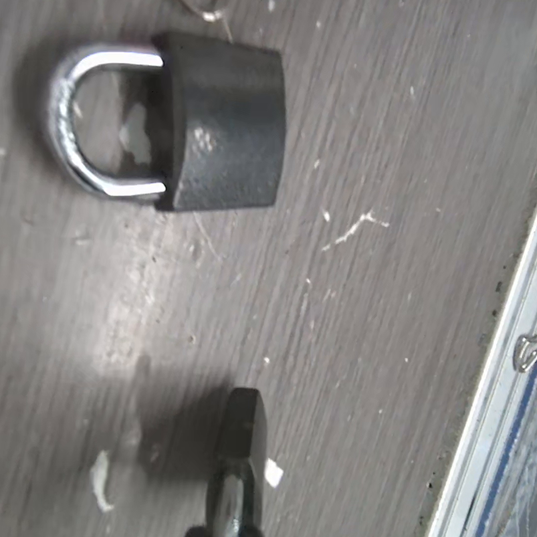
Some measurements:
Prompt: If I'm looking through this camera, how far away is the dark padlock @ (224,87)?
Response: It's roughly 9.0cm from the lens.

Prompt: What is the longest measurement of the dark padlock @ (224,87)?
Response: I'd put the dark padlock @ (224,87) at 5.0cm.

